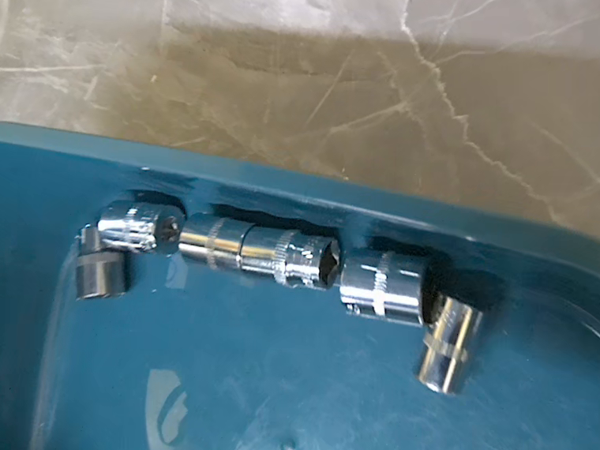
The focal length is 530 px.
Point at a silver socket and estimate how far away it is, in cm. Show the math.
Location: (384, 284)
Edges: (339, 278), (431, 292)
Apparent size = √((431 - 339)² + (292 - 278)²) = 93 px
Physical size ≈ 2.7 cm
Depth = focal length · physical size / apparent size = 530 · 2.7 / 93 = 15.4 cm
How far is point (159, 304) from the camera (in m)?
0.203
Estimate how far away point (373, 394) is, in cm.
17.3
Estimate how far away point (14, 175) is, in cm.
16.8
